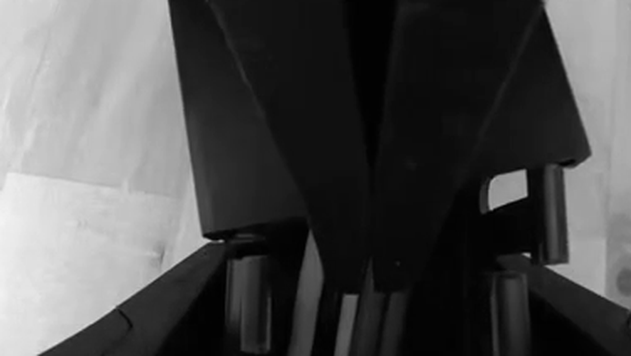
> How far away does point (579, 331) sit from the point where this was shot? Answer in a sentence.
The distance from the camera to point (579, 331) comes out to 70 millimetres.
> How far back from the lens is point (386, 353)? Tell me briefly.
The distance between the lens and point (386, 353) is 88 millimetres.
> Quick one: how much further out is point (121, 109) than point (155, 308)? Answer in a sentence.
The distance from the camera to point (121, 109) minus the distance to point (155, 308) comes out to 52 millimetres.
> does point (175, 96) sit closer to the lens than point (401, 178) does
no
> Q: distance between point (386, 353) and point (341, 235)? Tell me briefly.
Going straight from point (386, 353) to point (341, 235) covers 23 millimetres.
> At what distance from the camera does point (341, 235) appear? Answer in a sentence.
Relative to the camera, point (341, 235) sits at a depth of 78 millimetres.
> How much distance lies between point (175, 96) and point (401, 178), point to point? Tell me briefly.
Point (175, 96) and point (401, 178) sit about 72 millimetres from each other.
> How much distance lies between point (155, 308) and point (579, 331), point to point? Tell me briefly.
The Euclidean distance from point (155, 308) to point (579, 331) measures 56 millimetres.
